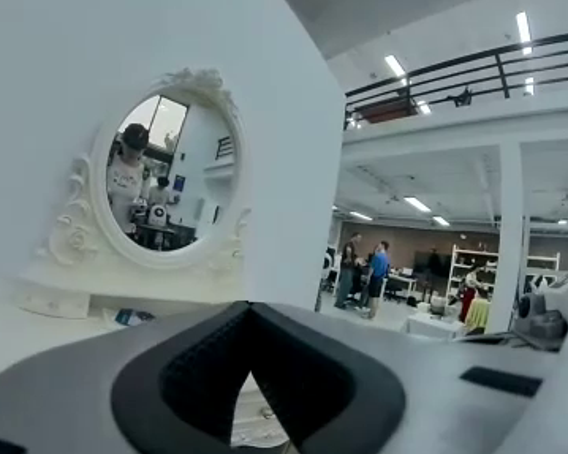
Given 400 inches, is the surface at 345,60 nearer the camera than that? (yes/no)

yes

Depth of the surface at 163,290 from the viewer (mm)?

673 millimeters

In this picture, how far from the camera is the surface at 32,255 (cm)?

45.8 centimeters

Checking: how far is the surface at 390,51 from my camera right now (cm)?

424.8 centimeters

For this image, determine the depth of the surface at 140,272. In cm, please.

66.5 centimeters

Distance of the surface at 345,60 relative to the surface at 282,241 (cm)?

561.0 centimeters

